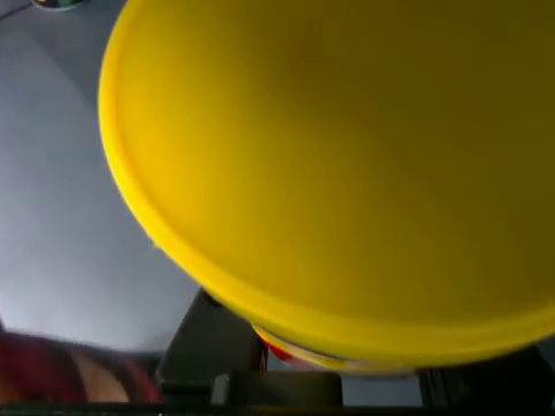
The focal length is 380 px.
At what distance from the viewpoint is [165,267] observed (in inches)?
10.85

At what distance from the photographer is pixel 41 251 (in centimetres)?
28.5

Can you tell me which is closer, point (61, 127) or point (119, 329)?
point (119, 329)

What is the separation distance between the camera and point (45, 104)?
35.1 centimetres

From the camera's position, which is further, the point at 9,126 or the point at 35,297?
the point at 9,126

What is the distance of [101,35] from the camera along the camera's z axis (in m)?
0.390

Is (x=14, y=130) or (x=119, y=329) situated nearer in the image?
(x=119, y=329)

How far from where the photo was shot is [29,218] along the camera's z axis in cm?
29.8

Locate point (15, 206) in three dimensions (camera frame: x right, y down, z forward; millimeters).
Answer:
(-200, -1, 303)

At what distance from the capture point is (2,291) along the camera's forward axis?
273 millimetres

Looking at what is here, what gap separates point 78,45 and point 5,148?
12.7cm

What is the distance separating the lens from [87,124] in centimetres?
33.8

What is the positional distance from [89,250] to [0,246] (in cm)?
6.5

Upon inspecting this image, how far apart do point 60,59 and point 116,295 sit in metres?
0.250

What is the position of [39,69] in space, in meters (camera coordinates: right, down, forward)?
(-0.223, -0.130, 0.371)

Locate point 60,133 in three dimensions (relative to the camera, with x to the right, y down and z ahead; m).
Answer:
(-0.184, -0.064, 0.335)

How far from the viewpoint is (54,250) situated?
0.936 ft

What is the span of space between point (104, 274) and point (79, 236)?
0.127ft

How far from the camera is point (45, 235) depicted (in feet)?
0.957

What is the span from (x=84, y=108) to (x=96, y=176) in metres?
0.075

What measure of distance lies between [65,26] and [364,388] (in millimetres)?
435
